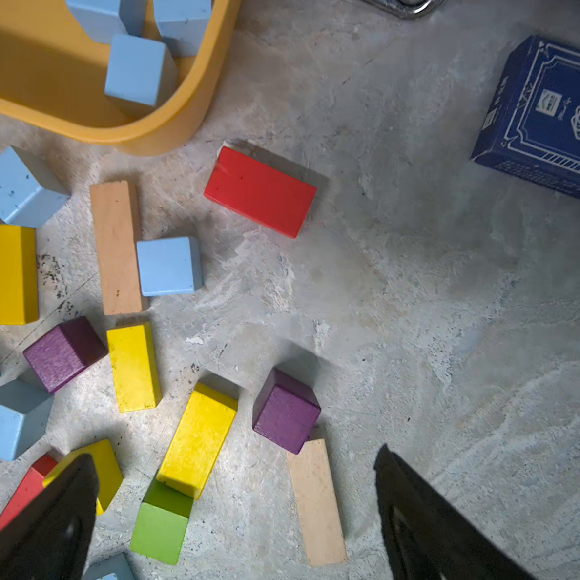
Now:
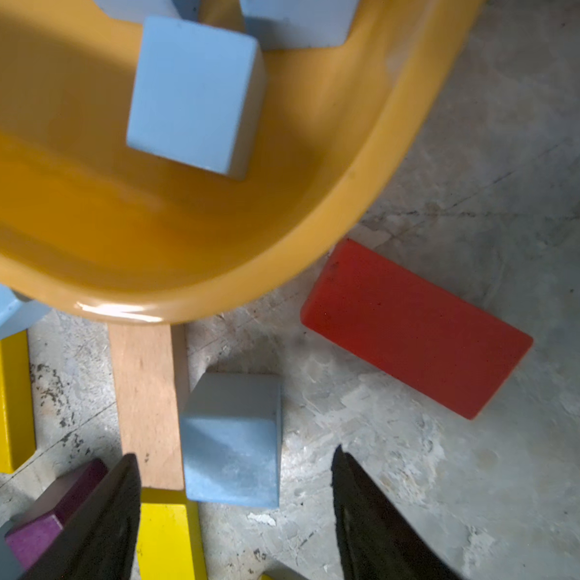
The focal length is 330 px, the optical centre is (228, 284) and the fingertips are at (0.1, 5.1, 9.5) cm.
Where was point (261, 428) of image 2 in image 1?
[186, 241]
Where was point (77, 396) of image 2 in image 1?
[69, 273]
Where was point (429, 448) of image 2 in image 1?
[286, 273]
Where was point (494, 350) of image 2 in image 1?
[299, 196]
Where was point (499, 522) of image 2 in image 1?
[330, 314]
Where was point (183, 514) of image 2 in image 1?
[142, 331]
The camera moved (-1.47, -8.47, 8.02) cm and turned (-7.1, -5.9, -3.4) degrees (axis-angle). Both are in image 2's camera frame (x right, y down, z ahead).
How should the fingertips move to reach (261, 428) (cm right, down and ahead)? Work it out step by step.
Same point in image 1: (186, 241)
Lens distortion: small
Without the rotation = (186, 241) rotated by (7.1, 5.9, 3.4) degrees = (224, 198)
Parallax in y = 198 − 428 = -230 px
Pixels from centre = 198 − 284 = -86 px
Depth = (focal length × move down − pixels from centre × move ahead) / parallax = (330 × (-8.47) − (-86) × 8.02) / (-230) = (-2795.1 − (-689.72)) / (-230) = -2105.38 / (-230) = 9.2 cm
Right of the camera ≈ 0.9 cm
Down from the camera ≈ 3.7 cm
Offset = (right, down, depth) − fingertips = (0.9, 3.7, 9.2) − (0.1, 5.1, 9.5) = (0.8, -1.4, -0.3) cm
Would the fingertips close on that exact spot? maybe
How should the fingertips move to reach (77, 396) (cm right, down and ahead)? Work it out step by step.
Same point in image 1: (69, 273)
Lens distortion: small
Without the rotation = (69, 273) rotated by (7.1, 5.9, 3.4) degrees = (109, 225)
Parallax in y = 225 − 396 = -171 px
Pixels from centre = 225 − 284 = -59 px
Depth = (focal length × move down − pixels from centre × move ahead) / parallax = (330 × (-8.47) − (-59) × 8.02) / (-171) = (-2795.1 − (-473.18)) / (-171) = -2321.92 / (-171) = 13.6 cm
Right of the camera ≈ -6.3 cm
Down from the camera ≈ 4.3 cm
Offset = (right, down, depth) − fingertips = (-6.3, 4.3, 13.6) − (0.1, 5.1, 9.5) = (-6.4, -0.8, 4.1) cm
Would the fingertips close on that exact spot? no
